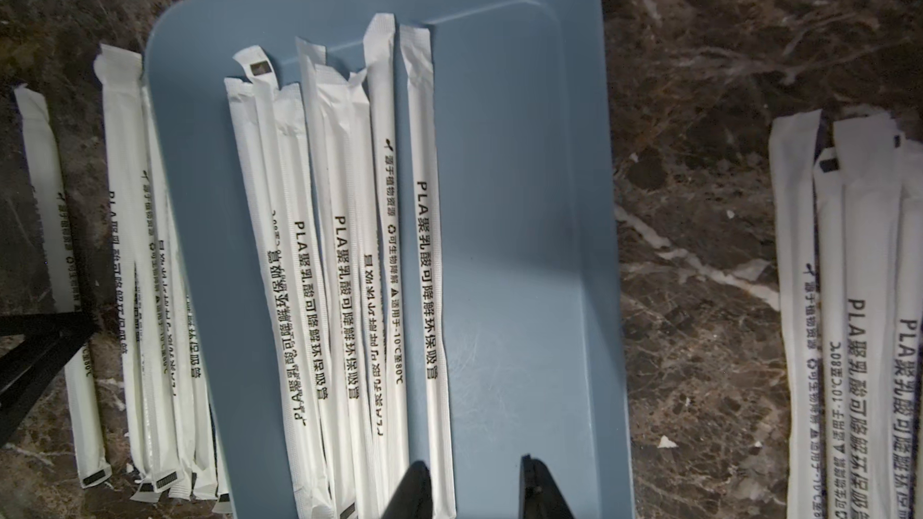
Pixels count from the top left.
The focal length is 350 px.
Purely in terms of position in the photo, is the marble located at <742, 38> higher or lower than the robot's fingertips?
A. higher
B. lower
A.
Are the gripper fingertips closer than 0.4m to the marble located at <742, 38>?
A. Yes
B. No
A.
